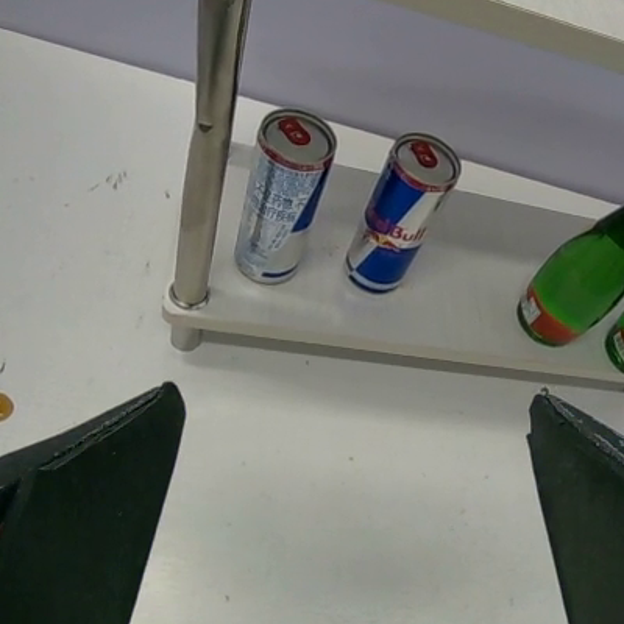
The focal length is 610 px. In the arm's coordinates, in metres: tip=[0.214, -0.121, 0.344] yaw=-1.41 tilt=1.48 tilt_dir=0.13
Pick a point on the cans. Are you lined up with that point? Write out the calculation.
Cans: pixel (281, 195)
Going straight down, the gripper lands at: (205, 619)
Error right in the image ≈ -0.007 m, ignoring height (the point only appears right of the landing spot because of the viewpoint)
Error up in the image ≈ 0.244 m
Image right, in the arm's axes = (cos(yaw), sin(yaw)) = (cos(-1.41), sin(-1.41)) = (0.160, -0.987)
Image up, in the arm's axes = (-sin(yaw), cos(yaw)) = (0.987, 0.160)
Move = error right × image right + error up × image up = -0.007 × (0.160, -0.987) + 0.244 × (0.987, 0.160) = (0.240, 0.046) m
New position = tip + move = (0.214, -0.121) + (0.240, 0.046) = (0.454, -0.075) m
Distance to move = √(0.240² + 0.046²) = 0.244 m
Lined up (within 0.02 m)? 0.244 ≥ 0.02, so no
